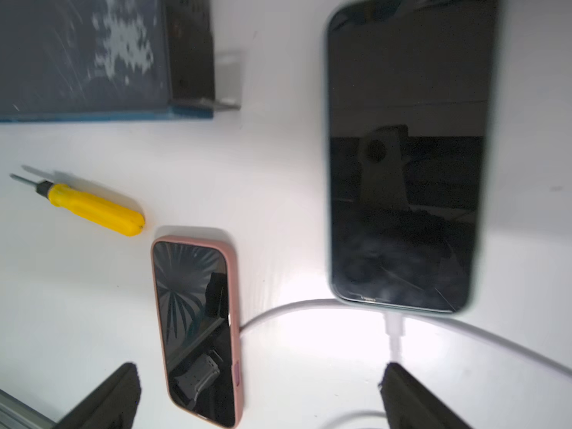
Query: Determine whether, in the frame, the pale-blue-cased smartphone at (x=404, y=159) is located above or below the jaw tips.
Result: Above
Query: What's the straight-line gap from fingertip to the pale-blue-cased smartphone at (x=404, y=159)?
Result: Roughly 11.4 centimetres
